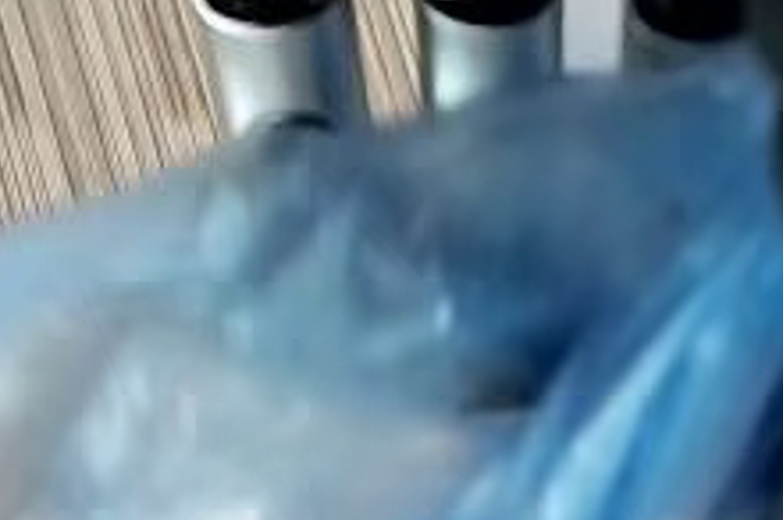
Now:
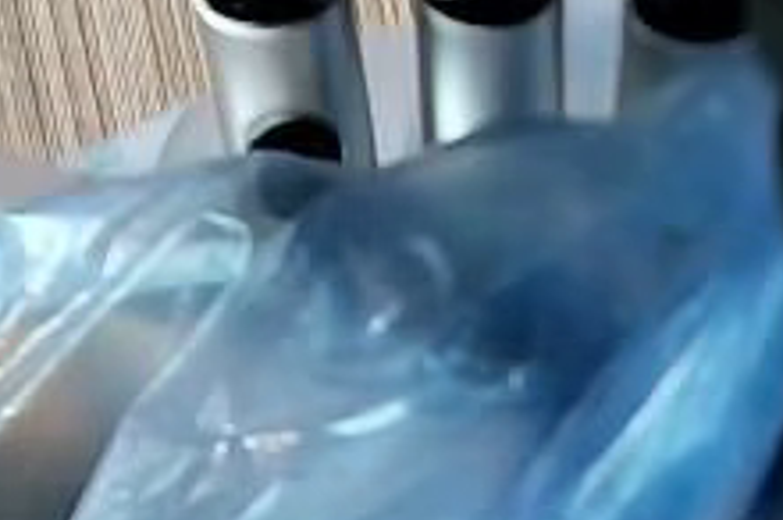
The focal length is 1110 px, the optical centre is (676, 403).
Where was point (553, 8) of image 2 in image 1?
on the gripper
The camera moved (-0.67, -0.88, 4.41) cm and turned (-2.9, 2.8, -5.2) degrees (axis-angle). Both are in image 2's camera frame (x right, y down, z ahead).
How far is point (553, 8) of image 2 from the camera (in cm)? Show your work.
In image 1: it moves with the camera, so can't triangulate
Estimated depth ≈ 12.2 cm
